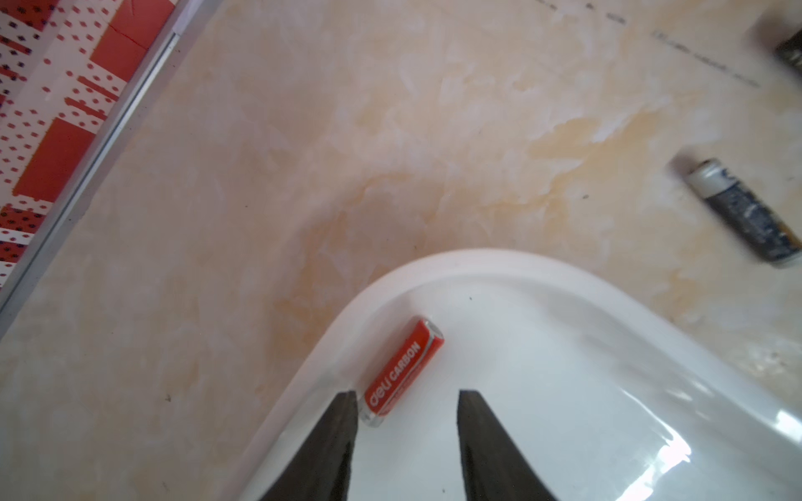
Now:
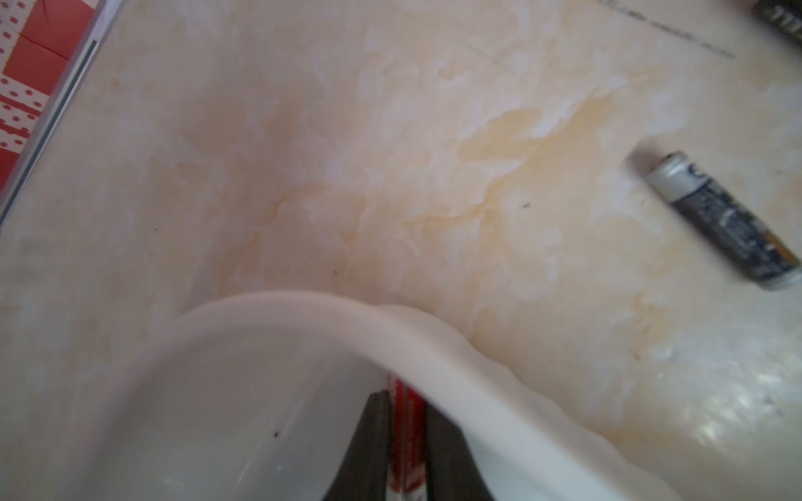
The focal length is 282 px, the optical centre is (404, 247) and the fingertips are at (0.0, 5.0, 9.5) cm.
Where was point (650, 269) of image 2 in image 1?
[685, 251]
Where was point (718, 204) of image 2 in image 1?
[744, 200]
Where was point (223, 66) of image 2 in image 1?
[315, 66]
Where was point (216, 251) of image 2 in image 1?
[305, 227]
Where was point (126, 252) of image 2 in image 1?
[216, 225]
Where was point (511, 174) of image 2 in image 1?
[573, 171]
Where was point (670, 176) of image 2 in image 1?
[707, 177]
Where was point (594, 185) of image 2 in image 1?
[642, 182]
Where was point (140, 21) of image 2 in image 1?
[234, 21]
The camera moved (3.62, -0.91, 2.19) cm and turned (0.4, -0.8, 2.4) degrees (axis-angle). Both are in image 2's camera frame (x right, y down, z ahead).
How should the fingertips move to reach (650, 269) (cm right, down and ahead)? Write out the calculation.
In image 1: (685, 251)
Lens distortion: small
Without the rotation = (685, 251) rotated by (-0.4, 0.8, -2.4) degrees = (693, 241)
Disparity in x = 693 - 650 = 43 px
Pixels from centre = 693 - 404 = 289 px
Depth = (focal length * move right - pixels from centre * move ahead) / disparity = (282 * 3.62 - 289 * 2.19) / 43 = (1020.84 - 632.91) / 43 = 387.93 / 43 = 9.0 cm
Right of the camera = (x - centre x) * depth / focal length = (650 - 404) * 9.0 / 282 = 7.9 cm
Down from the camera = (y - centre y) * depth / focal length = (269 - 247) * 9.0 / 282 = 0.7 cm
From the fingertips = (right, down, depth) - fingertips = (7.9, 0.7, 9.0) - (0.0, 5.0, 9.5) = (7.9, -4.3, -0.5) cm
Would the fingertips close on that exact spot? no
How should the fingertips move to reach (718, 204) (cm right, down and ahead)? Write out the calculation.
In image 1: (744, 200)
Lens distortion: small
Without the rotation = (744, 200) rotated by (-0.4, 0.8, -2.4) degrees = (751, 187)
Disparity in x = 751 - 718 = 33 px
Pixels from centre = 751 - 404 = 347 px
Depth = (focal length * move right - pixels from centre * move ahead) / disparity = (282 * 3.62 - 347 * 2.19) / 33 = (1020.84 - 759.93) / 33 = 260.91 / 33 = 7.9 cm
Right of the camera = (x - centre x) * depth / focal length = (718 - 404) * 7.9 / 282 = 8.8 cm
Down from the camera = (y - centre y) * depth / focal length = (204 - 247) * 7.9 / 282 = -1.2 cm
From the fingertips = (right, down, depth) - fingertips = (8.8, -1.2, 7.9) - (0.0, 5.0, 9.5) = (8.8, -6.2, -1.6) cm
Would the fingertips close on that exact spot? no
